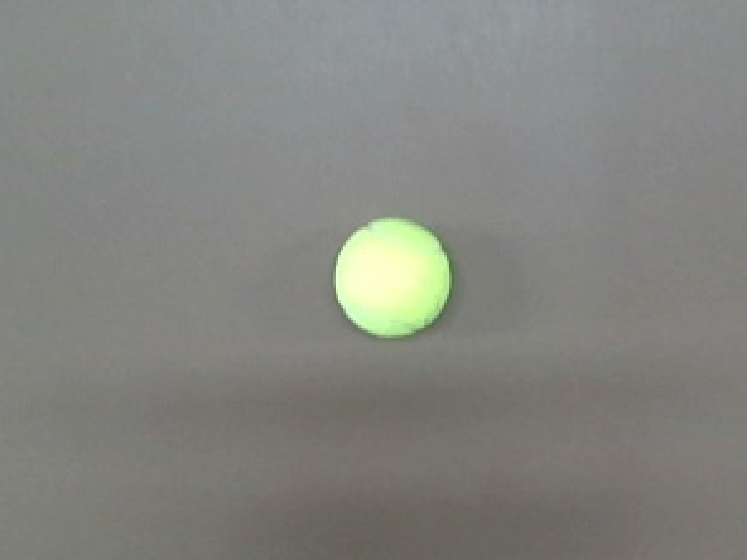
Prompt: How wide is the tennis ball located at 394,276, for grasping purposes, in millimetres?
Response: 63

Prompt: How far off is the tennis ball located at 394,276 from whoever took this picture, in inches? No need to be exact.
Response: 21

